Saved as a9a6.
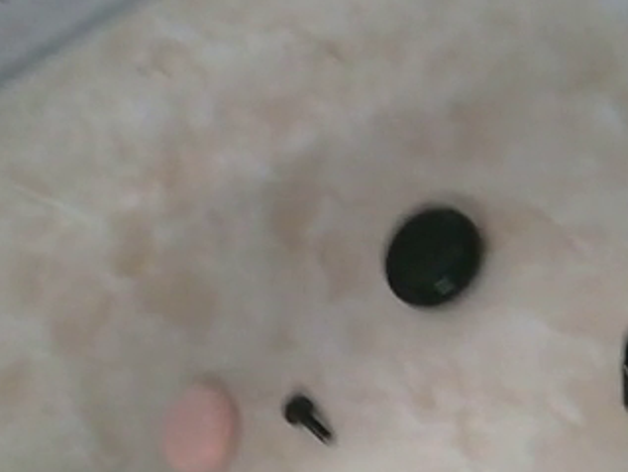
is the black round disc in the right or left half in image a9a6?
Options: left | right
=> right
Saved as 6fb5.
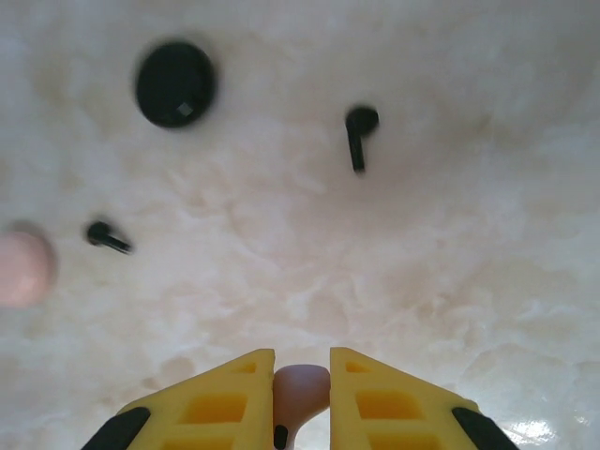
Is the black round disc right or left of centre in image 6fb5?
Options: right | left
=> left
